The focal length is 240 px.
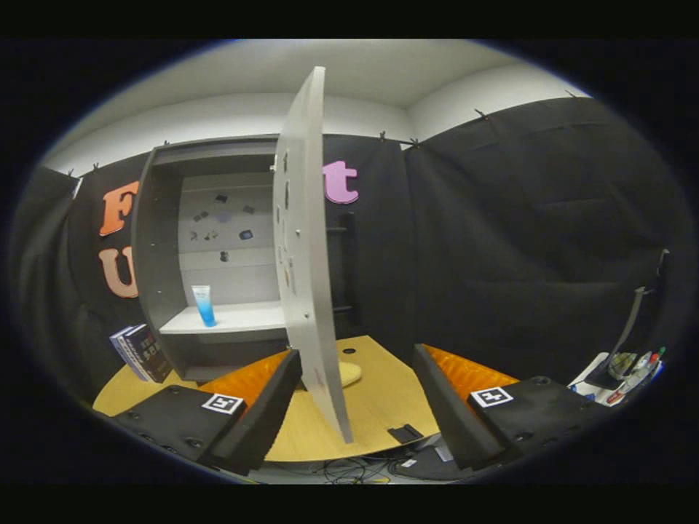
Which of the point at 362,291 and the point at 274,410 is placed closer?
the point at 274,410

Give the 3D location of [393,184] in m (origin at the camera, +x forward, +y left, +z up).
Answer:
(1.265, -0.246, 0.503)

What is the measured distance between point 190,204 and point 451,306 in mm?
1311

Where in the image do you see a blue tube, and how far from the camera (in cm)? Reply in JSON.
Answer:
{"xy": [203, 305], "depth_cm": 49.7}

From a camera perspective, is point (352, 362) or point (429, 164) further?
point (429, 164)

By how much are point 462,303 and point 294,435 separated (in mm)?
1010

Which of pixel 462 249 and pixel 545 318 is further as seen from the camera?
pixel 462 249

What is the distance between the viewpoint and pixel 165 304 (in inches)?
20.96

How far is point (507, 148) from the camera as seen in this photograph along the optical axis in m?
0.81

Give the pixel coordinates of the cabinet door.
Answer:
[308, 247]

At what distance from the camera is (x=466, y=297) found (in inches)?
42.62

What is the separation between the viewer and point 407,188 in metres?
1.29

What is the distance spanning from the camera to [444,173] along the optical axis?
1.16m

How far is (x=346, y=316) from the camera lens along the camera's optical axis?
1.18 m

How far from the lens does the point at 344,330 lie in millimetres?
1180

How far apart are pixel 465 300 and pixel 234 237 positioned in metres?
1.09

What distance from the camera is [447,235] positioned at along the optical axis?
3.819 ft

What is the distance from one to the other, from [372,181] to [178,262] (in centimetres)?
103.3

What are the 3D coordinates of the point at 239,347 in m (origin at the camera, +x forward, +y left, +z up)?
(0.797, 0.429, -0.375)

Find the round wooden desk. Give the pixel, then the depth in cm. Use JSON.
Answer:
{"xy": [384, 407], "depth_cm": 56.2}
